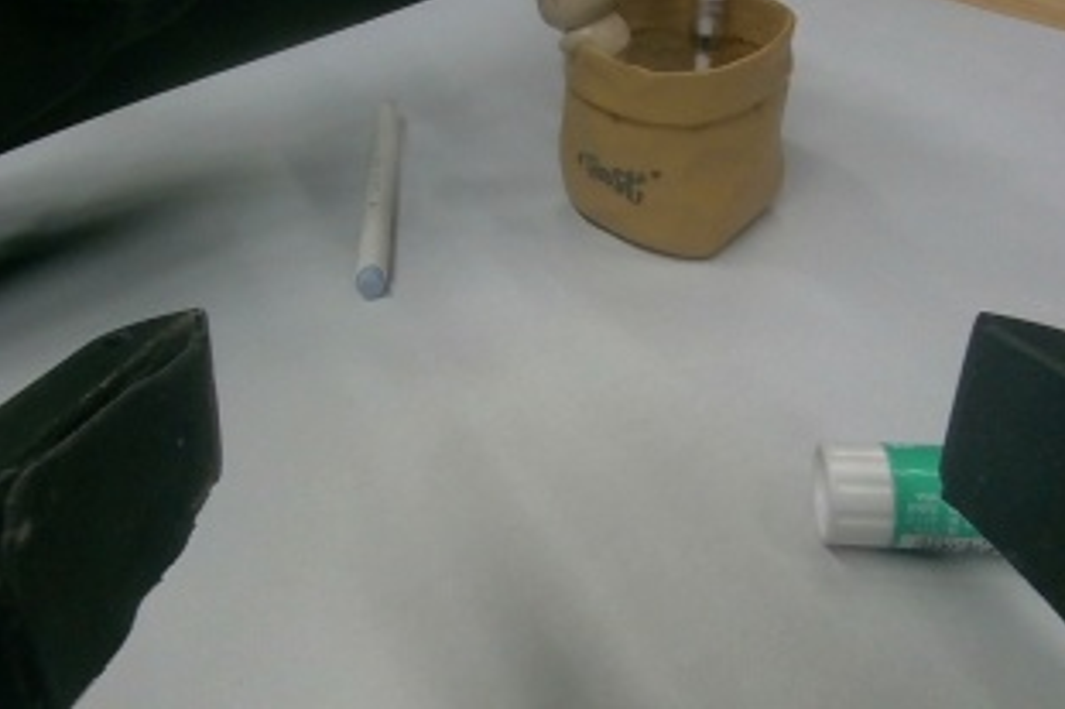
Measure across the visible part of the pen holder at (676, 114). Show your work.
True size ≈ 7.6 cm
Edge pixels: (563, 108), (781, 128)
Apparent size = √((781 - 563)² + (128 - 108)²) = 219 px
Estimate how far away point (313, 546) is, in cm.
21.5
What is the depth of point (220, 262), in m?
0.328
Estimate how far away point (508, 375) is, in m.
0.251
